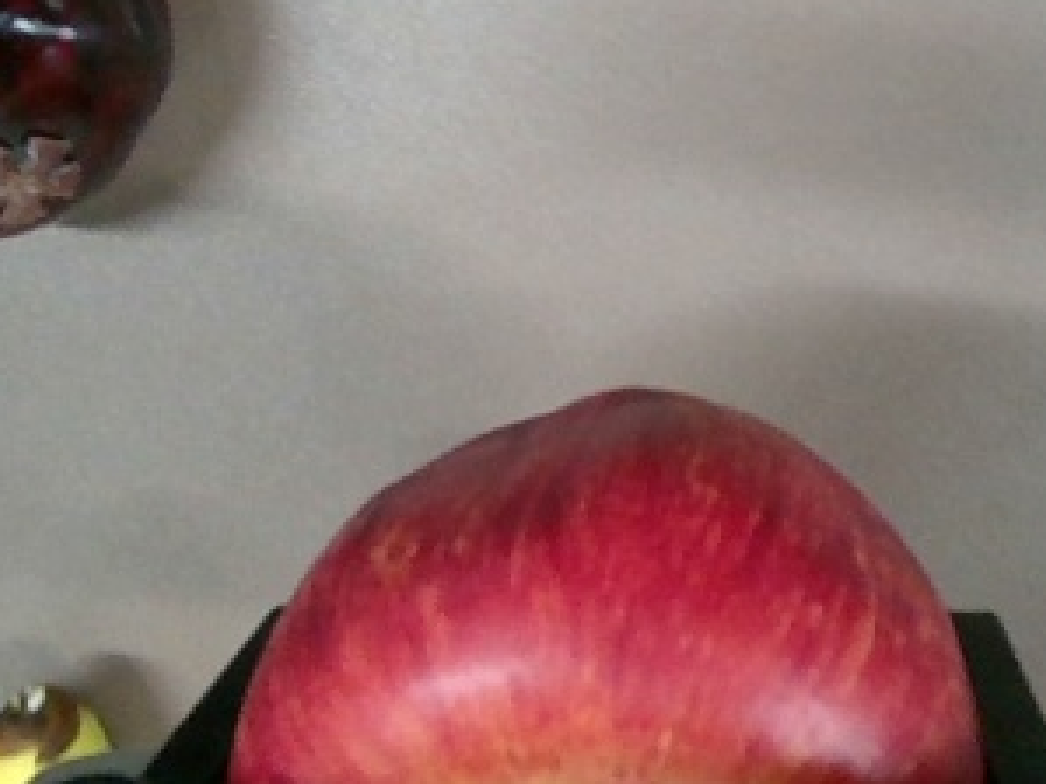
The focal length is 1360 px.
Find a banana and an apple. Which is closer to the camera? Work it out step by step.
Banana: at (43, 726), depth: about 22.4 cm
Apple: at (610, 733), depth: about 10.7 cm
Comparison: 10.7 < 22.4
Answer: apple
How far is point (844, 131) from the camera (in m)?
0.233
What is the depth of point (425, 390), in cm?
23.9
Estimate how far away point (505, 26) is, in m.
0.230
